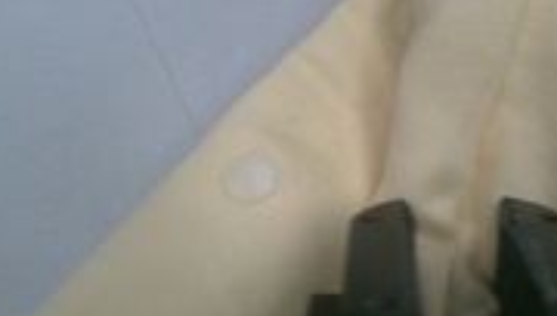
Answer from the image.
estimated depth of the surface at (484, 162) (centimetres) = 10
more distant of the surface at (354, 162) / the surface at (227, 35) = surface at (227, 35)
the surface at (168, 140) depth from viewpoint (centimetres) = 14
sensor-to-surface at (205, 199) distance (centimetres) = 11
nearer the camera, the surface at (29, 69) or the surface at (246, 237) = surface at (246, 237)
